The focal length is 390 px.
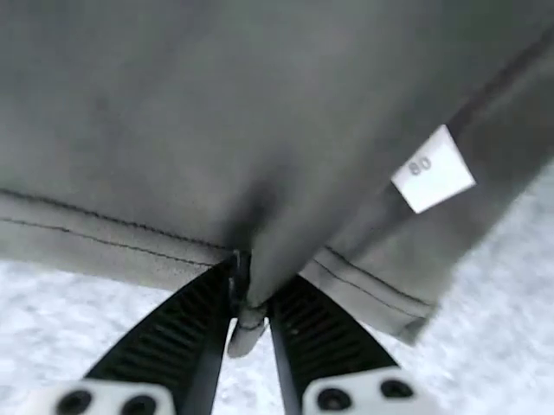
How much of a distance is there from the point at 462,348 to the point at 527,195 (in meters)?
0.074

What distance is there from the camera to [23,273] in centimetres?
12.7

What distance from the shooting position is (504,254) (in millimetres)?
152

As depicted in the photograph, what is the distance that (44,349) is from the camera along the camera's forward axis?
141 millimetres

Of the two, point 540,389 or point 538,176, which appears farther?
point 540,389

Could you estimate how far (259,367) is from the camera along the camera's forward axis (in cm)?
16.0

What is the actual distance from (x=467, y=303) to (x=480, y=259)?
0.072 feet

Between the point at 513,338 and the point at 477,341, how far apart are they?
0.69 inches

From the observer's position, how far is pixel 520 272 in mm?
157

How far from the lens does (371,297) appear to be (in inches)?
5.48

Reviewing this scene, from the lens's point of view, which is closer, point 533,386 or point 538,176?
point 538,176

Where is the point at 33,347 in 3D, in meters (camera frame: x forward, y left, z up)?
(0.140, 0.083, -0.051)

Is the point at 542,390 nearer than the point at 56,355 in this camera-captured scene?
No

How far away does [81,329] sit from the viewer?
14.0 centimetres

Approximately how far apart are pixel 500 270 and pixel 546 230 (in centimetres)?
2.2

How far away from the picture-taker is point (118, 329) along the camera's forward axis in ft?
0.464

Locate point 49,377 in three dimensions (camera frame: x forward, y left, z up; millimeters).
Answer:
(146, 81, -64)
